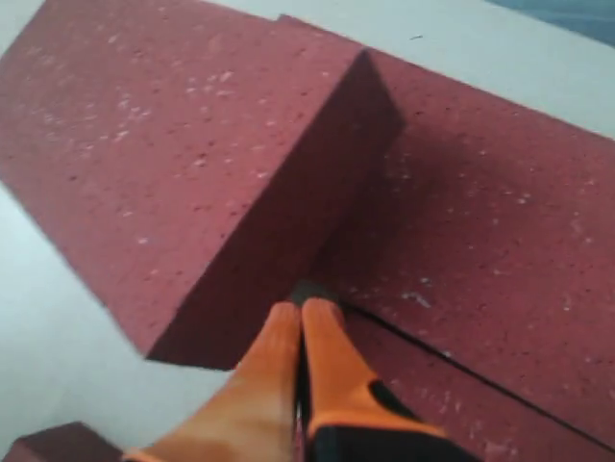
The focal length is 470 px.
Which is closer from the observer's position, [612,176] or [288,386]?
[288,386]

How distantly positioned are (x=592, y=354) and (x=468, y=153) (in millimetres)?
96

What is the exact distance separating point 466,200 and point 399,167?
0.110 ft

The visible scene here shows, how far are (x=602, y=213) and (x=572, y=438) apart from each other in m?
0.09

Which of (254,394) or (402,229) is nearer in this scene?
(254,394)

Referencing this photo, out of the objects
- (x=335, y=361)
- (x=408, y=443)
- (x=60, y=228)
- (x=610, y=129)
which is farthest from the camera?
(x=610, y=129)

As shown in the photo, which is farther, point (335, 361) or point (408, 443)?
point (335, 361)

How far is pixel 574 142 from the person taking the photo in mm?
213

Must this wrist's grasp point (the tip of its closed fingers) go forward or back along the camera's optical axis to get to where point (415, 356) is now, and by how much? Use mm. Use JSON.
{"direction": "forward", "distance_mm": 79}

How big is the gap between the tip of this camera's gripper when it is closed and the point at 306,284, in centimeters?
9.7

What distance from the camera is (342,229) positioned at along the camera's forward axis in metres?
0.22

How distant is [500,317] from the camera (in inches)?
7.79

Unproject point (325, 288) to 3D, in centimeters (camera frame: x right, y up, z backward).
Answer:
(0.9, -3.5, -21.4)

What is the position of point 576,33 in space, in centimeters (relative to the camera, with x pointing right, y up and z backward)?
(15.3, 10.1, -27.1)

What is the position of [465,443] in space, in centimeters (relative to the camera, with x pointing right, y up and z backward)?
(6.2, -9.1, -18.7)

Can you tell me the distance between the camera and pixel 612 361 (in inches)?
7.34

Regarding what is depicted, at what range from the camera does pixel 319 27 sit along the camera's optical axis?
0.972ft

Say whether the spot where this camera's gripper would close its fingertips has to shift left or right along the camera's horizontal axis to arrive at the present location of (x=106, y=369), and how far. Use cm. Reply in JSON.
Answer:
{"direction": "left", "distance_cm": 11.0}

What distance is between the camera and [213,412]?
70 mm

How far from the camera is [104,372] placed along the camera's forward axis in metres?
0.27

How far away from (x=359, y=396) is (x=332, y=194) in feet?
0.34

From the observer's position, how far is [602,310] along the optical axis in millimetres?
192

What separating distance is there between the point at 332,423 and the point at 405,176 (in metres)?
0.17

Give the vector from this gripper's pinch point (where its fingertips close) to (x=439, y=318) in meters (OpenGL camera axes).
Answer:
(0.057, -0.013, -0.081)

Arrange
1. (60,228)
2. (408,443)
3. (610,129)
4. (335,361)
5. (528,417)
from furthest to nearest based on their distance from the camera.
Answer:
1. (610,129)
2. (528,417)
3. (60,228)
4. (335,361)
5. (408,443)

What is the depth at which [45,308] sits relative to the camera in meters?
0.28

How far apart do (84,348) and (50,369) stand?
0.071 feet
